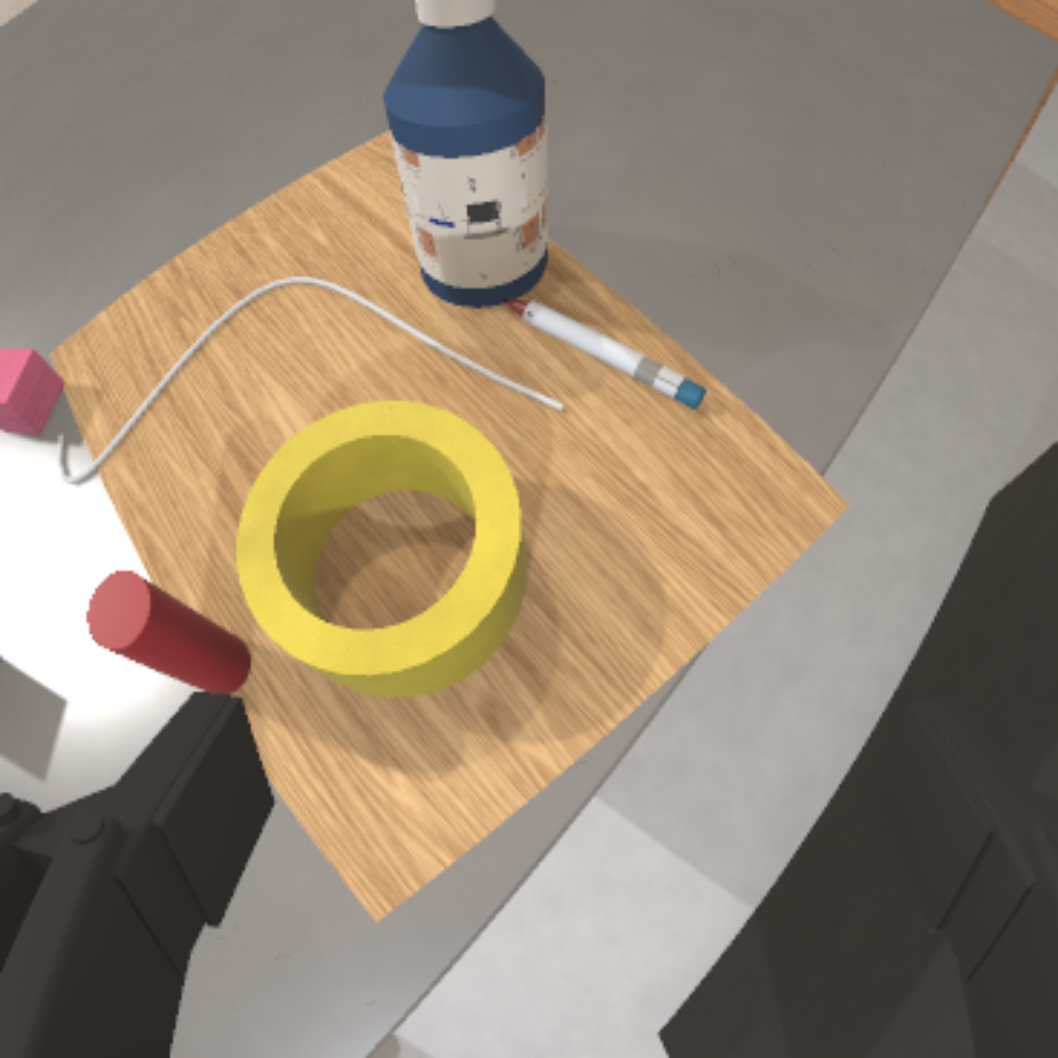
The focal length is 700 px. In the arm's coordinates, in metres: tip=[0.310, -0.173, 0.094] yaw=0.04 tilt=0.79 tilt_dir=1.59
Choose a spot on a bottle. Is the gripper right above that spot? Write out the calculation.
Bottle: pixel (471, 154)
Going straight down, the gripper lands at: (566, 792)
Gap right in the image ≈ -0.041 m
Gap up in the image ≈ 0.232 m
Image right, in the arm's axes = (cos(yaw), sin(yaw)) = (cos(0.04), sin(0.04)) = (0.999, 0.040)
Image up, in the arm's axes = (-sin(yaw), cos(yaw)) = (-0.040, 0.999)
Move = gap right · image right + gap up · image up = -0.041 · (0.999, 0.040) + 0.232 · (-0.040, 0.999) = (-0.050, 0.230) m
Goal = tip + move = (0.310, -0.173) + (-0.050, 0.230) = (0.260, 0.057) m
Length of the move = √((-0.050)² + 0.230²) = 0.235 m
Lined up (within 0.02 m)? 0.235 ≥ 0.02, so no
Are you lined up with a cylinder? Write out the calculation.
Cylinder: pixel (165, 635)
Going straight down, the gripper lands at: (566, 792)
Gap right in the image ≈ -0.133 m
Gap up in the image ≈ 0.040 m
Image right, in the arm's axes = (cos(yaw), sin(yaw)) = (cos(0.04), sin(0.04)) = (0.999, 0.040)
Image up, in the arm's axes = (-sin(yaw), cos(yaw)) = (-0.040, 0.999)
Move = gap right · image right + gap up · image up = -0.133 · (0.999, 0.040) + 0.040 · (-0.040, 0.999) = (-0.134, 0.035) m
Goal = tip + move = (0.310, -0.173) + (-0.134, 0.035) = (0.176, -0.138) m
Length of the move = √((-0.134)² + 0.035²) = 0.138 m
Lined up (within 0.02 m)? 0.138 ≥ 0.02, so no
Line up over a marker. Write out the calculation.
Marker: pixel (609, 353)
Going straight down, the gripper lands at: (566, 792)
Gap right in the image ≈ 0.019 m
Gap up in the image ≈ 0.194 m
Image right, in the arm's axes = (cos(yaw), sin(yaw)) = (cos(0.04), sin(0.04)) = (0.999, 0.040)
Image up, in the arm's axes = (-sin(yaw), cos(yaw)) = (-0.040, 0.999)
Move = gap right · image right + gap up · image up = 0.019 · (0.999, 0.040) + 0.194 · (-0.040, 0.999) = (0.011, 0.195) m
Goal = tip + move = (0.310, -0.173) + (0.011, 0.195) = (0.321, 0.022) m
Length of the move = √(0.011² + 0.195²) = 0.195 m
Lined up before moving (within 0.02 m)? 0.195 ≥ 0.02, so no
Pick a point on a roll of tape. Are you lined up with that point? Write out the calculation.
Roll of tape: pixel (358, 474)
Going straight down, the gripper lands at: (566, 792)
Gap right in the image ≈ -0.086 m
Gap up in the image ≈ 0.124 m
Image right, in the arm's axes = (cos(yaw), sin(yaw)) = (cos(0.04), sin(0.04)) = (0.999, 0.040)
Image up, in the arm's axes = (-sin(yaw), cos(yaw)) = (-0.040, 0.999)
Move = gap right · image right + gap up · image up = -0.086 · (0.999, 0.040) + 0.124 · (-0.040, 0.999) = (-0.091, 0.120) m
Goal = tip + move = (0.310, -0.173) + (-0.091, 0.120) = (0.219, -0.053) m
Length of the move = √((-0.091)² + 0.120²) = 0.151 m
Lined up (within 0.02 m)? 0.151 ≥ 0.02, so no
